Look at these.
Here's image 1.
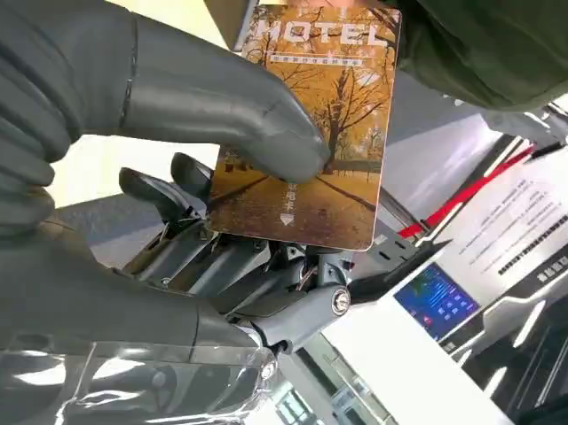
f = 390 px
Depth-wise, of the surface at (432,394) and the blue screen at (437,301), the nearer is the surface at (432,394).
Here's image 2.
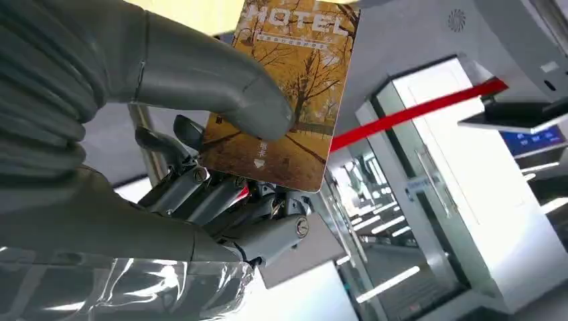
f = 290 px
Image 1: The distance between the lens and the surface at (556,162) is 20.4 ft.
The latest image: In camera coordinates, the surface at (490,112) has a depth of 3.9 ft.
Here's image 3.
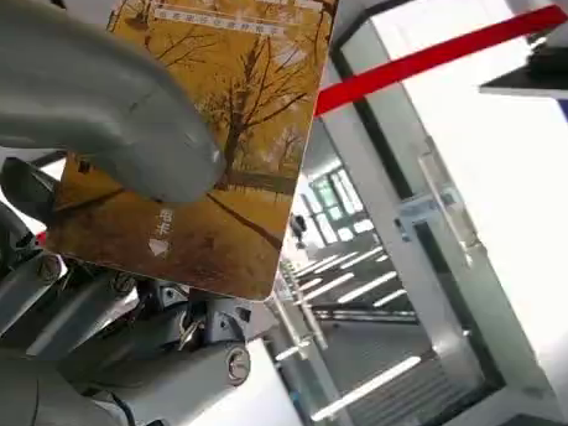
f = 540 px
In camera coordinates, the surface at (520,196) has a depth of 11.5 ft.
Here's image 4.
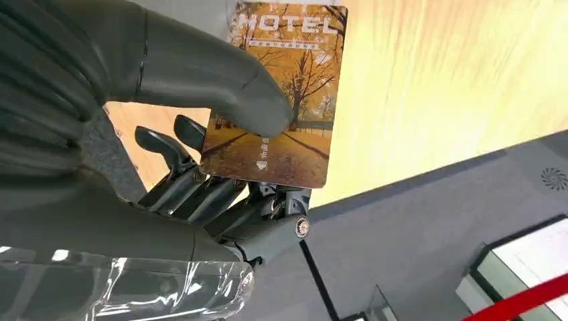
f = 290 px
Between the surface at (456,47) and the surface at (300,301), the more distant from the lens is the surface at (300,301).
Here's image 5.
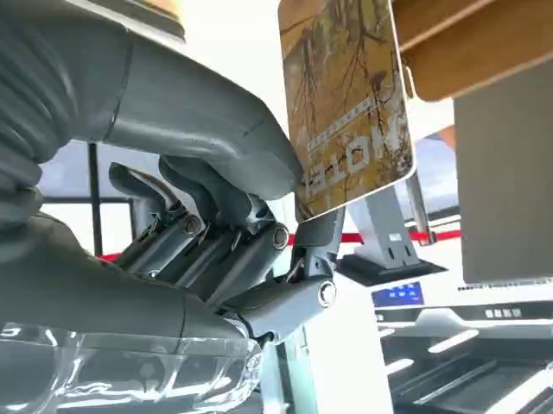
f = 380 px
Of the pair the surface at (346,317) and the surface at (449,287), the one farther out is the surface at (449,287).
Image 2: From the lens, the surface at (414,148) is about 10.9 ft away.
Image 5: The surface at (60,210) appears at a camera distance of 10.0 ft.
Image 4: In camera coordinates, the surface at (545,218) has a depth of 9.6 ft.
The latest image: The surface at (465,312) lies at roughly 25.8 ft from the camera.
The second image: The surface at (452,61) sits 11.4 ft from the camera.
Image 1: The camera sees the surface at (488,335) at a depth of 25.9 ft.
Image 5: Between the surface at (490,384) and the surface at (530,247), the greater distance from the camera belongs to the surface at (490,384).
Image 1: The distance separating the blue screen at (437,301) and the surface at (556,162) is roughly 12.8 ft.
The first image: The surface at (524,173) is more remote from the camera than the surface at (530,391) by 5.3 ft.
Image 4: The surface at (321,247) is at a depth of 6.1 ft.
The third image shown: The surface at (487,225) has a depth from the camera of 11.0 ft.
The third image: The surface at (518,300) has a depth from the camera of 11.0 ft.
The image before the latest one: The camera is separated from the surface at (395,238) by 7.0 ft.
